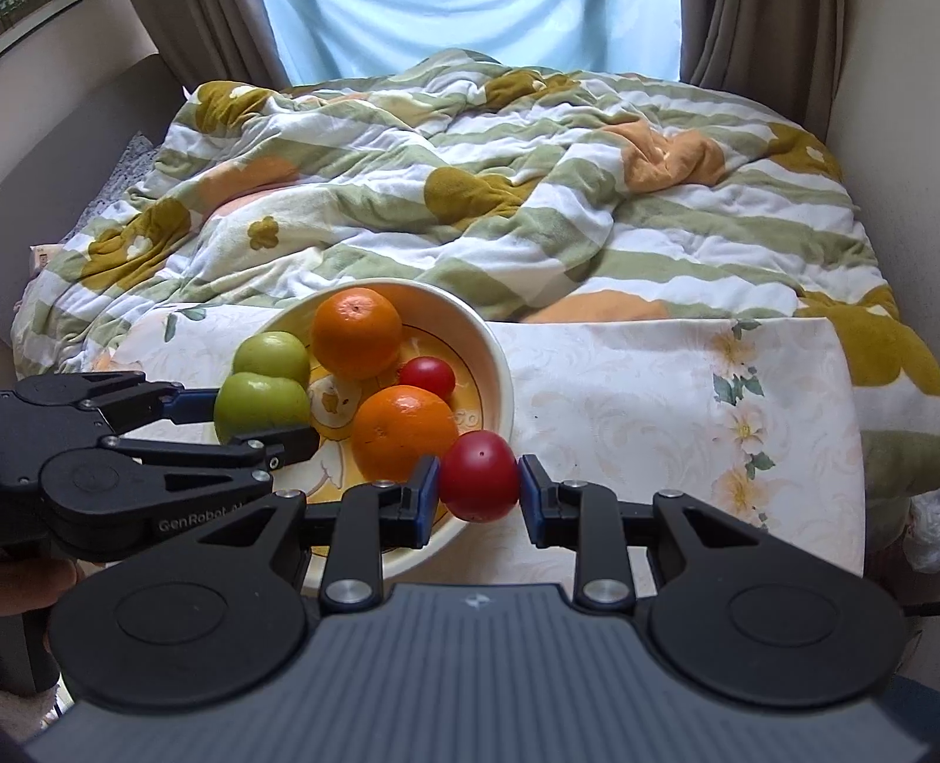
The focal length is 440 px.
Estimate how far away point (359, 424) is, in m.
0.21
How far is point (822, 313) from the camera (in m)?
0.38
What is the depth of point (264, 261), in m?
0.67
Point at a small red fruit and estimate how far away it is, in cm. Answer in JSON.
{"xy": [477, 486], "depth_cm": 12.4}
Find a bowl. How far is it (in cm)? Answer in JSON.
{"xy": [426, 308], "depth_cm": 28.2}
